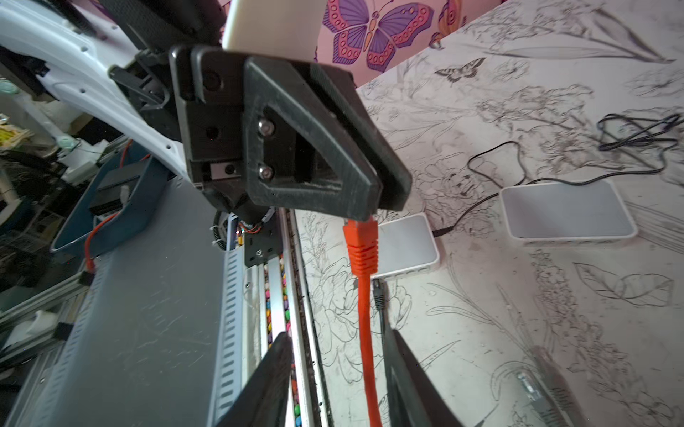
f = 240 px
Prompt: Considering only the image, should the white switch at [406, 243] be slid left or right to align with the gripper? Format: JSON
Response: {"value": "left"}

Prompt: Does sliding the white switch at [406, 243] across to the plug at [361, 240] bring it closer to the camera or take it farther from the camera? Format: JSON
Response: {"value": "closer"}

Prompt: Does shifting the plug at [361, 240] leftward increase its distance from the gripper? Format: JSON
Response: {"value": false}

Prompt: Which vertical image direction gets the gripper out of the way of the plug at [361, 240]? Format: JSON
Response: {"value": "down"}

